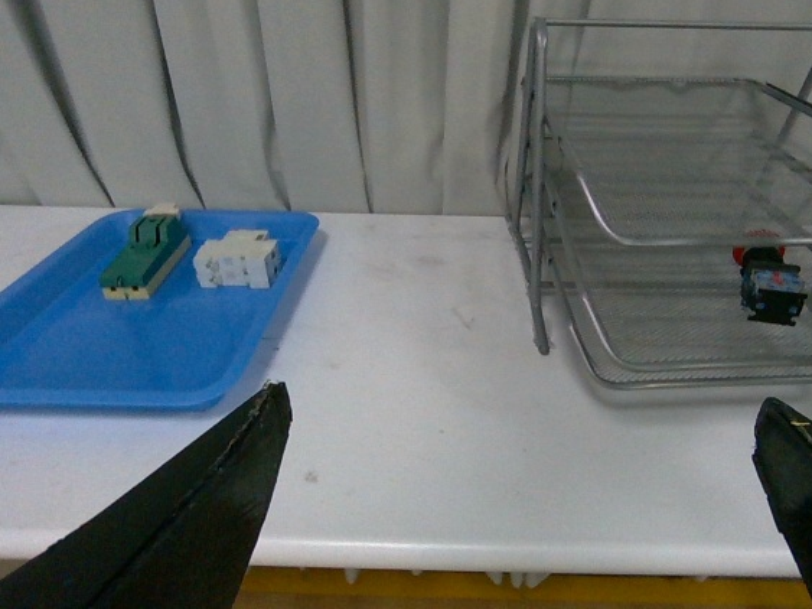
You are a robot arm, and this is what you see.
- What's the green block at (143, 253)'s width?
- 0.056 meters
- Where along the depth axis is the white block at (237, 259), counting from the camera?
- 0.565 meters
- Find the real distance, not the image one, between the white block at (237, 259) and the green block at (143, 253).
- 0.104 meters
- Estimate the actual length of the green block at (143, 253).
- 0.116 meters
